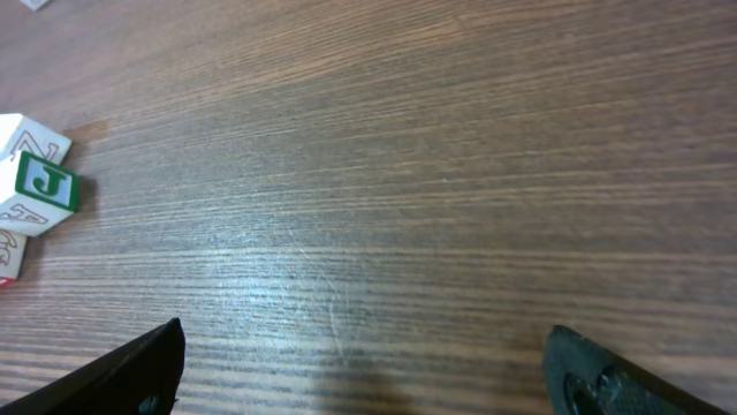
The airplane-marked cube seen at 39,186 closer than 0.4 meters to the fingertips? (yes/no)
Yes.
